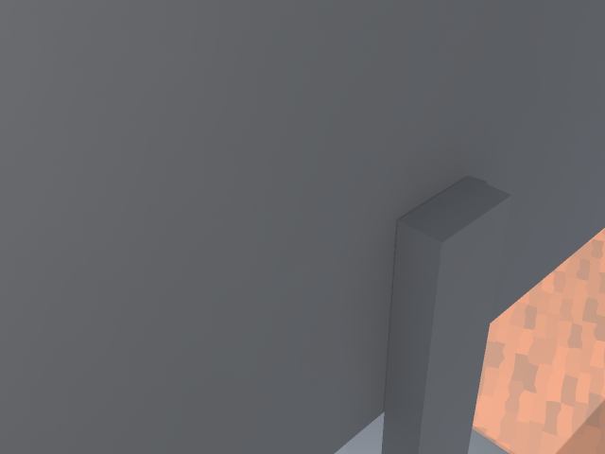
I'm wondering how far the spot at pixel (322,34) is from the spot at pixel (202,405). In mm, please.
150 mm.
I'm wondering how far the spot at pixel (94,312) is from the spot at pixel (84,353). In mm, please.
15 mm.
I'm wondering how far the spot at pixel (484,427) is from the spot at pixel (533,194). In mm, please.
236 mm.
